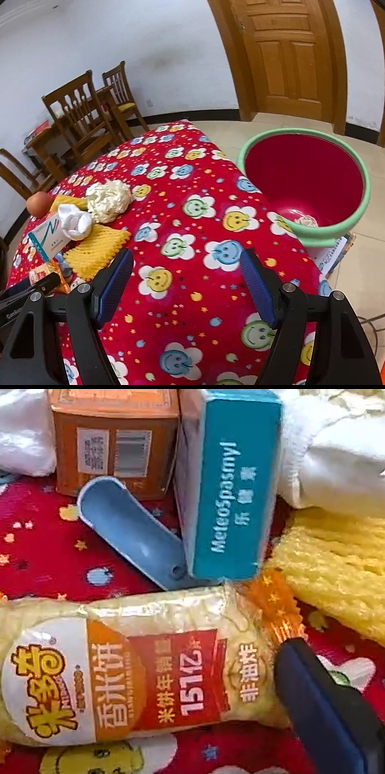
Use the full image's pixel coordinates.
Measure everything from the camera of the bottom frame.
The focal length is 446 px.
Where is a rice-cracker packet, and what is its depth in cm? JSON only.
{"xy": [131, 673], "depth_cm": 10.5}
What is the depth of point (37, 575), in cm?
15.5
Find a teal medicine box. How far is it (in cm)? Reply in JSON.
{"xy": [229, 471], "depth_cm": 10.1}
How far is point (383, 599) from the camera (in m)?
0.128
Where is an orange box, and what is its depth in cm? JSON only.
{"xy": [113, 416], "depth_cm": 14.4}
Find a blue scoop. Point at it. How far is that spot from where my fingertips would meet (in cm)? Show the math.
Where the fingertips would meet: at (125, 638), depth ≈ 13.1 cm
Blue scoop: at (131, 535), depth ≈ 15.0 cm
Forward = object depth − fingertip depth = 15.0 − 13.1 = 1.9 cm
Right of the fingertips ≈ 0.2 cm
Down from the fingertips ≈ -3.0 cm
Total distance = √(forward² + right² + down²) = √(1.9² + 0.2² + (-3.0)²) = 3.6 cm
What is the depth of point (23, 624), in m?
0.107
